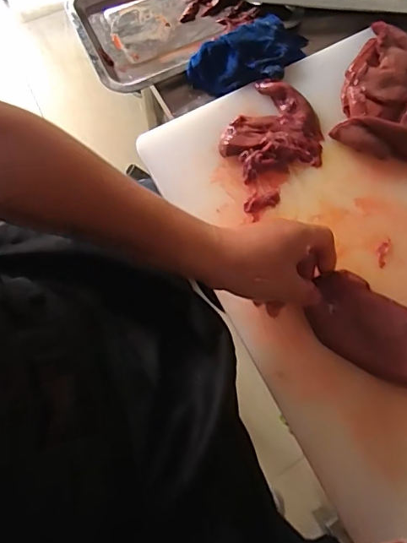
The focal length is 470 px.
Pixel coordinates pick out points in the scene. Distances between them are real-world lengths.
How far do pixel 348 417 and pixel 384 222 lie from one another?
19.7 centimetres

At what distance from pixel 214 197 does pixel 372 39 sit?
305 millimetres

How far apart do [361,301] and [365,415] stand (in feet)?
0.32

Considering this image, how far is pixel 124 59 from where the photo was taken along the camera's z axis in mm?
600

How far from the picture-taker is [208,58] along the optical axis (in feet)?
1.83

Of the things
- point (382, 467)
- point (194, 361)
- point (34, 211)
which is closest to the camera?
point (34, 211)

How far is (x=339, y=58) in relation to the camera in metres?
0.56

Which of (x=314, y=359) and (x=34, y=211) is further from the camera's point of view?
(x=314, y=359)

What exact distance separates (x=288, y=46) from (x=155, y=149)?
23.3cm

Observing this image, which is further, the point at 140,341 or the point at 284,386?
the point at 140,341

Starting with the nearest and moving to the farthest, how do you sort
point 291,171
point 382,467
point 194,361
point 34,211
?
point 34,211 < point 382,467 < point 291,171 < point 194,361

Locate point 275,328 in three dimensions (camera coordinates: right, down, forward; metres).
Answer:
(0.072, 0.047, 0.487)

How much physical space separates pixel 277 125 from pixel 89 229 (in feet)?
0.88

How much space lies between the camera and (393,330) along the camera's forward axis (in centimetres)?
48.3

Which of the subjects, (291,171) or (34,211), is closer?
(34,211)

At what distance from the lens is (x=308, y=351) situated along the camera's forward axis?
0.48m

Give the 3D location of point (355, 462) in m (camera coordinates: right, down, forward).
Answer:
(0.134, 0.152, 0.466)

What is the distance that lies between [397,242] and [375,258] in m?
0.03

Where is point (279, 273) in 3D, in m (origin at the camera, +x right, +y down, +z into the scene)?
(0.067, -0.004, 0.417)

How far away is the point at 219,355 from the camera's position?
60.6cm

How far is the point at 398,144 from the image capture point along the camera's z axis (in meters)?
0.52

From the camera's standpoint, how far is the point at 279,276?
41.9 centimetres

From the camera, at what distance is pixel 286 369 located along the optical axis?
48.1 centimetres
